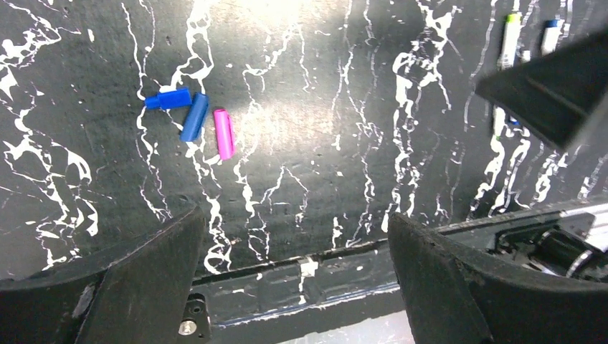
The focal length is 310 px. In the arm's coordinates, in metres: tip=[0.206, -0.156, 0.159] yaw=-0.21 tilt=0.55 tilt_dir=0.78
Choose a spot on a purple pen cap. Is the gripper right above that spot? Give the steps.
Purple pen cap: pixel (224, 132)
Spot straight below the gripper: (244, 132)
Gap right in the image ≈ -0.018 m
Gap up in the image ≈ 0.004 m
Image right, in the arm's axes = (cos(yaw), sin(yaw)) = (cos(-0.21), sin(-0.21)) = (0.978, -0.208)
Image up, in the arm's axes = (-sin(yaw), cos(yaw)) = (0.208, 0.978)
Move = gap right * image right + gap up * image up = -0.018 * (0.978, -0.208) + 0.004 * (0.208, 0.978) = (-0.017, 0.008) m
Goal = tip + move = (0.206, -0.156) + (-0.017, 0.008) = (0.189, -0.148) m
Distance to move = sqrt((-0.017)^2 + 0.008^2) = 0.019 m
Lined up (within 0.02 m)? 0.019 < 0.02, so yes
